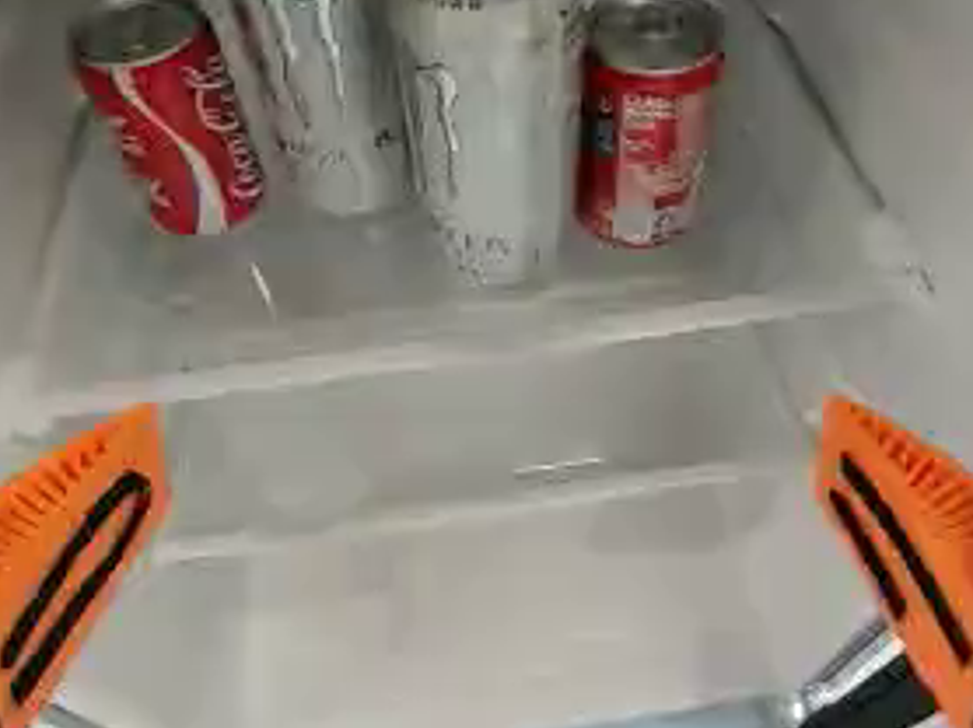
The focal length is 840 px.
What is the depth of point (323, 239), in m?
0.41
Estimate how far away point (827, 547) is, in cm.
51.3
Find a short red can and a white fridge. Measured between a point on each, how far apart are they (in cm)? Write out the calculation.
Short red can: pixel (166, 110), depth ≈ 34.0 cm
White fridge: pixel (386, 715), depth ≈ 59.9 cm
Difference in the image plane ≈ 39.8 cm
Depth difference = 59.9 − 34.0 = 25.9 cm
Straight-line distance = √(difference in the image plane² + depth difference²) = √(39.8² + 25.9²) = 47.5 cm
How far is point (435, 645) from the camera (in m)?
0.62
